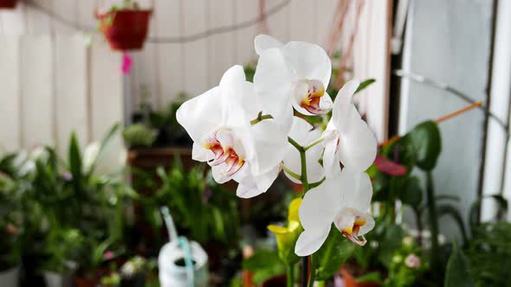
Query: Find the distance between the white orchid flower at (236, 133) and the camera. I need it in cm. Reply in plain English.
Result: It's about 74 centimeters away.
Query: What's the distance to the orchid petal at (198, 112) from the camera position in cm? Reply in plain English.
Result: Looks like 75 centimeters.
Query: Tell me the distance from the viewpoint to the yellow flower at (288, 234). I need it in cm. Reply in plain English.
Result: About 84 centimeters from the camera.
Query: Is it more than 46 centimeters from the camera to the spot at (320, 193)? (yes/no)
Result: yes
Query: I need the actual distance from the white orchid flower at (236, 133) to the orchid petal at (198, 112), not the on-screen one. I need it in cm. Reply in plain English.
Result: Approximately 4 centimeters.
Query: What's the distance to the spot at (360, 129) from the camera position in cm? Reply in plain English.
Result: Somewhere near 74 centimeters.
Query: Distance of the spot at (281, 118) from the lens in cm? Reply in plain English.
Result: I'd say 75 centimeters.
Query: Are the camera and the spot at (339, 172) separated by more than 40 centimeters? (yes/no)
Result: yes
